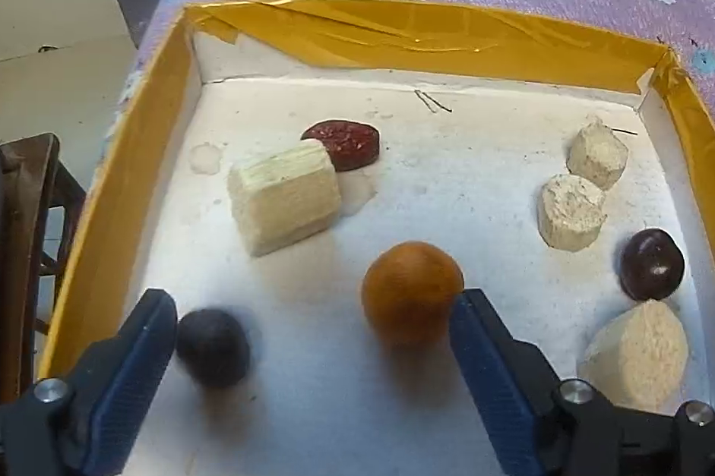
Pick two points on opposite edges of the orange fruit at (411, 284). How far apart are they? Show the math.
Actual size ≈ 3.2 cm
Edge pixels: (388, 342), (429, 244)
Apparent size = sqrt((429 - 388)^2 + (342 - 244)^2) = 106 px
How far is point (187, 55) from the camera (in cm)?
18.8
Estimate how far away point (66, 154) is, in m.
1.224
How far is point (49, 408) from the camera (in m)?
0.065
